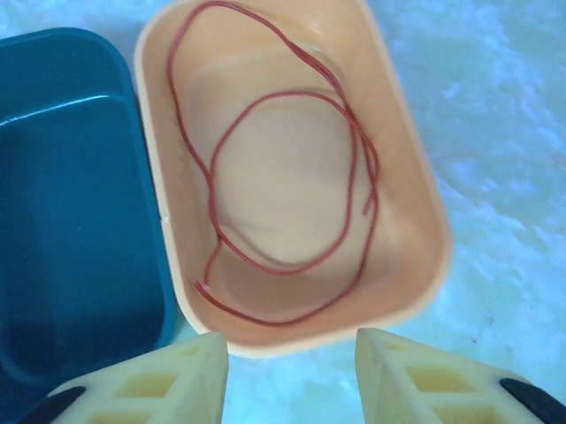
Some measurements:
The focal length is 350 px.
Ignoring sideways offset, the orange tray at pixel x=424, y=222 is ahead of the fingertips along the gripper's pointing direction by 12.6 centimeters.
The left/right displacement of the orange tray at pixel x=424, y=222 relative to the tool tip is 8.6 centimeters right.
